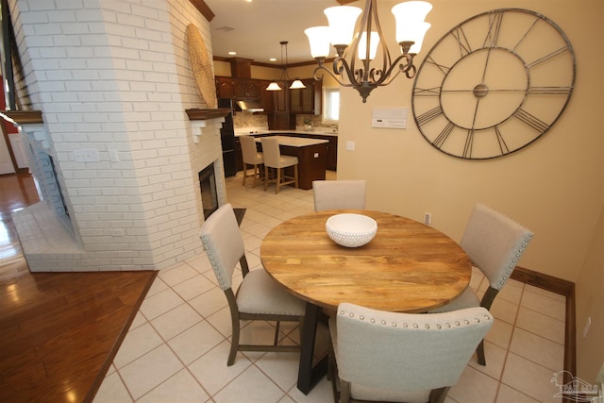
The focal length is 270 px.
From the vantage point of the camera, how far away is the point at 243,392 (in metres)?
1.50

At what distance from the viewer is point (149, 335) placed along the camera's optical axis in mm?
1876

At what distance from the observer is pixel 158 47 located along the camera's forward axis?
2.21 meters

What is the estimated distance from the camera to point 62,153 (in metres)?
2.19

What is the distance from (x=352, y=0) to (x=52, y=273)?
3.88 m

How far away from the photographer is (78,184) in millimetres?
2287

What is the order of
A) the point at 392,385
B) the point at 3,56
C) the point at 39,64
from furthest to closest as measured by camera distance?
the point at 3,56 > the point at 39,64 > the point at 392,385

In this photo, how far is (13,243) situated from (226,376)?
3.26m

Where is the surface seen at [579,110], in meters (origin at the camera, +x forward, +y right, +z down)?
(1.93, 1.96, -0.64)

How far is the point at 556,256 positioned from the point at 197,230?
3203 millimetres

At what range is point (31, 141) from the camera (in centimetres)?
310

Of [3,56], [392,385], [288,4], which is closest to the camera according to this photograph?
[392,385]

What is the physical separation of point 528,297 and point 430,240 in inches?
53.0

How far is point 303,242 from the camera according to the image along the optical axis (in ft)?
5.21

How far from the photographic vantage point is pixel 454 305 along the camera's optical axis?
1.48 m

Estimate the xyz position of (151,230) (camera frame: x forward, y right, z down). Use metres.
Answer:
(2.49, -1.37, 0.27)

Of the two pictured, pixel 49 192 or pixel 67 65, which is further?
pixel 49 192

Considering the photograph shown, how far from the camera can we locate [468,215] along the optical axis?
2551 mm

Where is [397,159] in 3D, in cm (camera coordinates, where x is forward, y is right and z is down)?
(285, 100, -43)

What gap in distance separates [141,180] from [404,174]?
2.49 metres

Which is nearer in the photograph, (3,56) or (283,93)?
(3,56)

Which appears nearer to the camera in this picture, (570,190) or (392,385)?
(392,385)

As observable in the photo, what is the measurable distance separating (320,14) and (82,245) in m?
3.66
